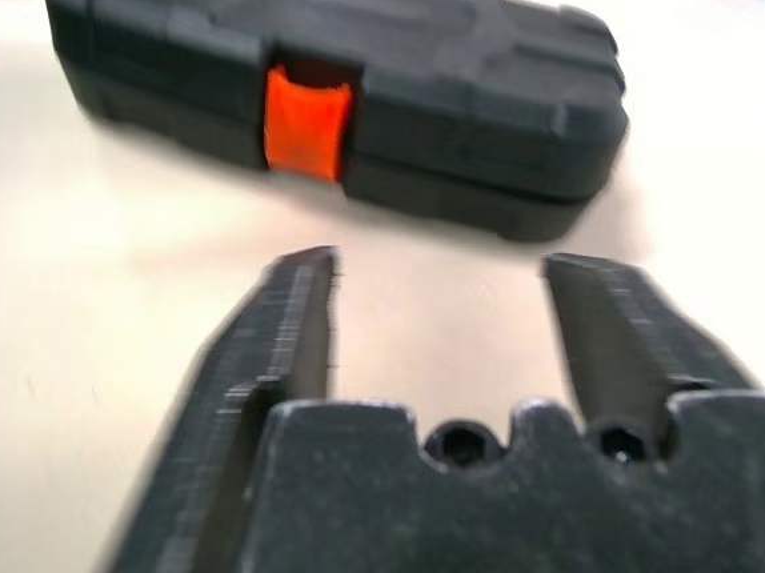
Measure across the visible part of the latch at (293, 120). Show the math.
Physical span ≈ 3.0 cm
Opposite edges: (266, 116), (343, 129)
Span in the image = sqrt((343 - 266)^2 + (129 - 116)^2) = 78 px
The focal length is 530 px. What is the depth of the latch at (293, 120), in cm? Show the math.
Distance = focal length * physical span / span in the image = 530 * 3.0 / 78 = 20.4 cm
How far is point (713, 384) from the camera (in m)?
0.07
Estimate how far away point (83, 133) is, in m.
0.22
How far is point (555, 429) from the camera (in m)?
0.06
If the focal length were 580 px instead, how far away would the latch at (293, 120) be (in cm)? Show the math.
Distance = focal length * physical span / span in the image = 580 * 3.0 / 78 = 22.3 cm
